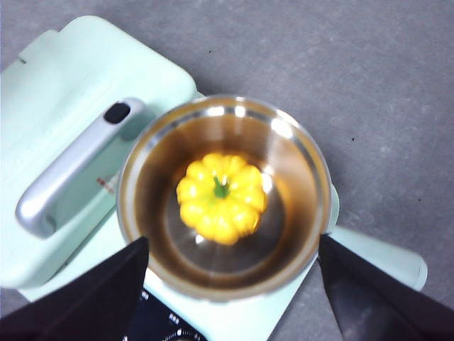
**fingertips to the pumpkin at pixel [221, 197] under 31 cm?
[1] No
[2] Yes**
[2]

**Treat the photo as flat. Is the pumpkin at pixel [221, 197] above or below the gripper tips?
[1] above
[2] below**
[1]

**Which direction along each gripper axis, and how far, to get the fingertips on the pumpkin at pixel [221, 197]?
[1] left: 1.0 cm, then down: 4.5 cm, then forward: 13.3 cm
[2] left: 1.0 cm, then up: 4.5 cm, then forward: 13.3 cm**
[1]

